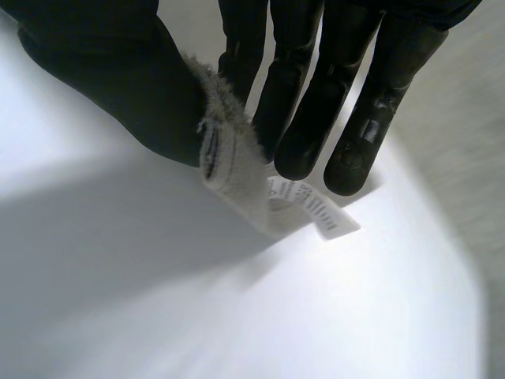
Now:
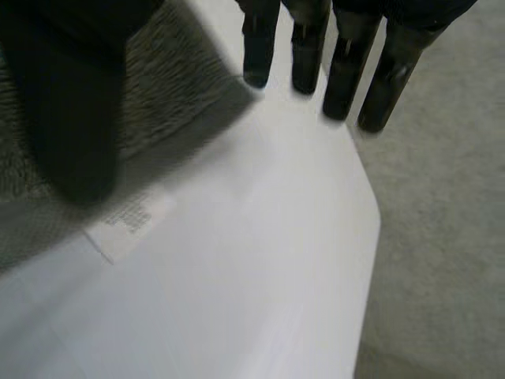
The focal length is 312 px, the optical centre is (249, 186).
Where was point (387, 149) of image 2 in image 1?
[466, 222]
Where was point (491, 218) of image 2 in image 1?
out of view
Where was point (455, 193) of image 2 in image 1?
out of view
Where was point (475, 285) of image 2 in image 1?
out of view
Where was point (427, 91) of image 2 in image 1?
[498, 167]
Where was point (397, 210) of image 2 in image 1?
[490, 284]
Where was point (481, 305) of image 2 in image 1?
out of view
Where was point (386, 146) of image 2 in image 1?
[464, 219]
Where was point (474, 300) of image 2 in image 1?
out of view
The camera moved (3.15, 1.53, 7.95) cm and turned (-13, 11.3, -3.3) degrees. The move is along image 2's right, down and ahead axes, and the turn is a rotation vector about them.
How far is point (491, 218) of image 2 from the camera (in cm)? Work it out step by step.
Match in image 1: out of view, so can't triangulate
Depth ≈ 52.9 cm
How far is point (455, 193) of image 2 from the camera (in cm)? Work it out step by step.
Match in image 1: out of view, so can't triangulate
Depth ≈ 54.0 cm
